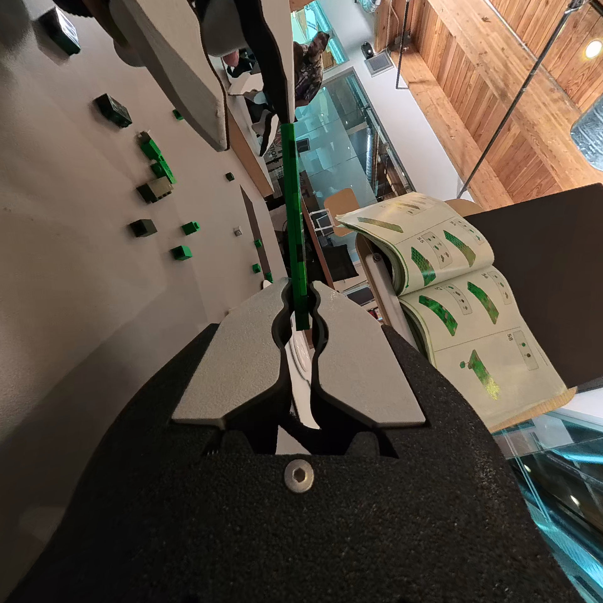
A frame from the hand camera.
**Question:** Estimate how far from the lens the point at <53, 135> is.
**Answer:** 0.12 metres.

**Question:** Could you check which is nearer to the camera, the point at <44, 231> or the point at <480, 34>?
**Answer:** The point at <44, 231>.

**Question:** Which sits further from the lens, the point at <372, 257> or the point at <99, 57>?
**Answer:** The point at <372, 257>.

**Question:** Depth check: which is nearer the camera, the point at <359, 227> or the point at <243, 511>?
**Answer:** The point at <243, 511>.

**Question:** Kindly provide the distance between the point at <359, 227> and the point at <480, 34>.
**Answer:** 4.27 metres.

